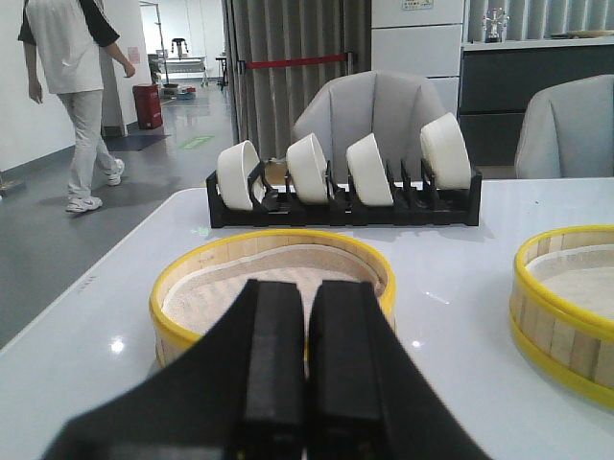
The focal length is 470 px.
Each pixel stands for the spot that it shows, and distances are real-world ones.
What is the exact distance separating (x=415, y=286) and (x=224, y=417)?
48.9 centimetres

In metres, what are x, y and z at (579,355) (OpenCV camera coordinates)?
(0.205, 0.110, 0.357)

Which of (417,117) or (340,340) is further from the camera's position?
(417,117)

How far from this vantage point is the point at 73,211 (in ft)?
10.126

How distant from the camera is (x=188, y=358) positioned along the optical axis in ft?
0.264

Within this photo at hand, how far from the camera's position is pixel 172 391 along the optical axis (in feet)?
0.234

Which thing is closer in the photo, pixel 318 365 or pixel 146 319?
pixel 318 365

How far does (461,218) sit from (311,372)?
647 millimetres

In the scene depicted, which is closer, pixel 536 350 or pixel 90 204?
pixel 536 350

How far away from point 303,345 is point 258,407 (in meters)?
0.020

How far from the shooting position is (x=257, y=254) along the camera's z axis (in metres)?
0.536

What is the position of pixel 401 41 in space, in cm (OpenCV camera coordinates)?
(56.2, -100.3, 283.4)

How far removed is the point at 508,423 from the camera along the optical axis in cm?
34.0

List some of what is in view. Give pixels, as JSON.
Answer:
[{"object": "person", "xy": [78, 96]}]

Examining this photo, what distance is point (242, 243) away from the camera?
0.528m

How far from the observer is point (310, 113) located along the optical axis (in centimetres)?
153.7

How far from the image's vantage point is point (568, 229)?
50.0cm

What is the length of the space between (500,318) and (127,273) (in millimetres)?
437
